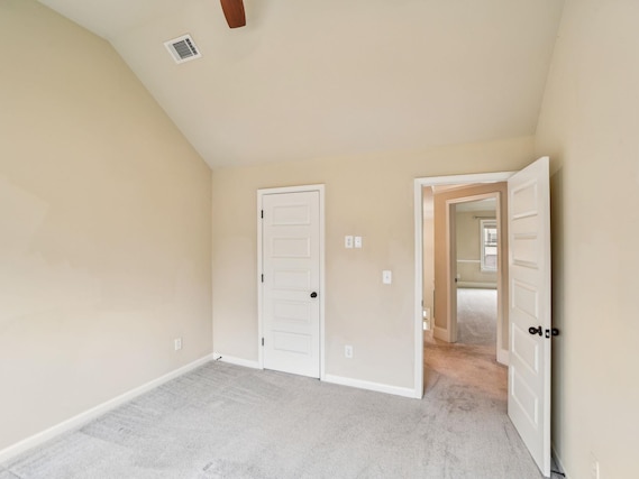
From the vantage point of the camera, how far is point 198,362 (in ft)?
12.1

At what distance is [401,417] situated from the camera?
2692 millimetres

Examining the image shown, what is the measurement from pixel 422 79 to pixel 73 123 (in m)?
2.83

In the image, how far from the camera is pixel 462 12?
6.82 feet

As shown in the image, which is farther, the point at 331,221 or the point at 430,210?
the point at 430,210

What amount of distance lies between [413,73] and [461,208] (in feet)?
27.7

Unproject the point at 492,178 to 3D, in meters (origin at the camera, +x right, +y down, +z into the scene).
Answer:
(1.52, -0.54, 2.84)

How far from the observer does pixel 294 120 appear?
3.05 meters

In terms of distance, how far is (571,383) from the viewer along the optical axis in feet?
6.56

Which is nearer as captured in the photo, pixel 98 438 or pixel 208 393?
pixel 98 438

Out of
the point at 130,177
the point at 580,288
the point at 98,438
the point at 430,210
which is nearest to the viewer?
the point at 580,288

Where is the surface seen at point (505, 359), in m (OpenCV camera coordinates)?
(2.30, 1.49, 3.99)

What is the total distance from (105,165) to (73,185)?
0.34 metres

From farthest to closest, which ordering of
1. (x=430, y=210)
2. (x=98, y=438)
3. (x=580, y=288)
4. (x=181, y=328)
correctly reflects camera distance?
(x=430, y=210) > (x=181, y=328) > (x=98, y=438) > (x=580, y=288)

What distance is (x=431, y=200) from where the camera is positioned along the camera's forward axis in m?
5.56

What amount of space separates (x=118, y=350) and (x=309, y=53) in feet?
10.1

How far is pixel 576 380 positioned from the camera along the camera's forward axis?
75.6 inches

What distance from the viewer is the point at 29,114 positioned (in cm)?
216

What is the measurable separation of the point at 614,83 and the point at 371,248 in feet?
6.75

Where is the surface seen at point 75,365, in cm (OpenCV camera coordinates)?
(-199, 103, 243)

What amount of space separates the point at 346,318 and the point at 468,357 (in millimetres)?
2071

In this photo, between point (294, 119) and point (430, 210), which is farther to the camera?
point (430, 210)

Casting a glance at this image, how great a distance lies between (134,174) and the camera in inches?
116
